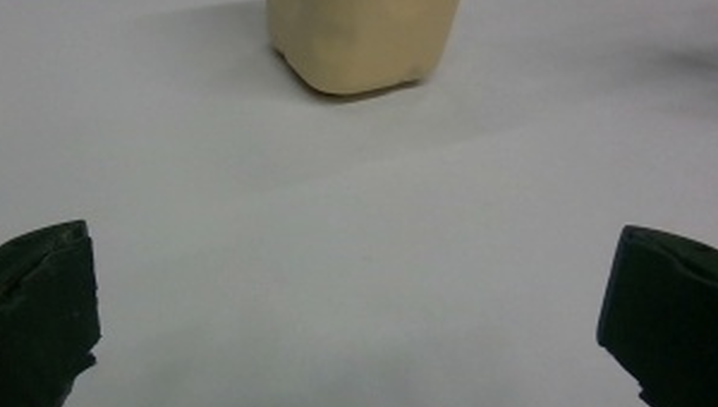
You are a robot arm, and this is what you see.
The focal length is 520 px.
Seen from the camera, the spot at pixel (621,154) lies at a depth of 283mm.
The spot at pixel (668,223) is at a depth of 249mm.
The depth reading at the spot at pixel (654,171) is 277mm.
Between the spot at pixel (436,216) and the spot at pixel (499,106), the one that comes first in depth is the spot at pixel (436,216).
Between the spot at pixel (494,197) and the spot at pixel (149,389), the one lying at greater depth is the spot at pixel (494,197).
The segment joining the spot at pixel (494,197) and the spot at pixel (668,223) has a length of 78mm.
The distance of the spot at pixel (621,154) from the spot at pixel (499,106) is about 66mm.
